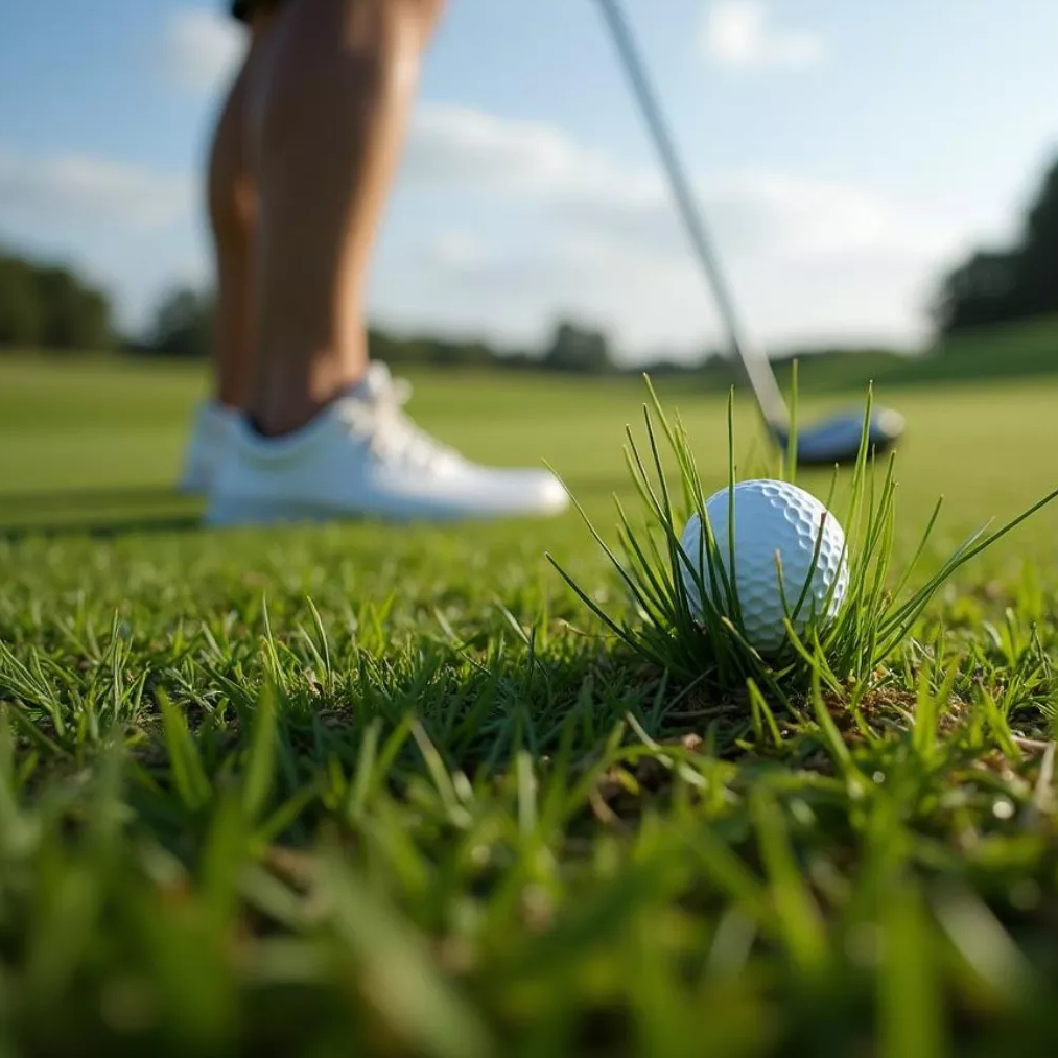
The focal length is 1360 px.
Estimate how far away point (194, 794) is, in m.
0.287
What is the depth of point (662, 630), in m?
0.334
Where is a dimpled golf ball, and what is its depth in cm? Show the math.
Pixel: (759, 555)
Opposite edges: (688, 520), (845, 594)
Size in the image = √((845 - 688)² + (594 - 520)²) = 174 px
Physical size ≈ 4.3 cm
Depth = focal length × physical size / size in the image = 1360 × 4.3 / 174 = 33.6 cm
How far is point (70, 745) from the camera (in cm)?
31.1
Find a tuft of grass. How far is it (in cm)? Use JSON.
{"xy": [714, 584], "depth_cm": 32.3}
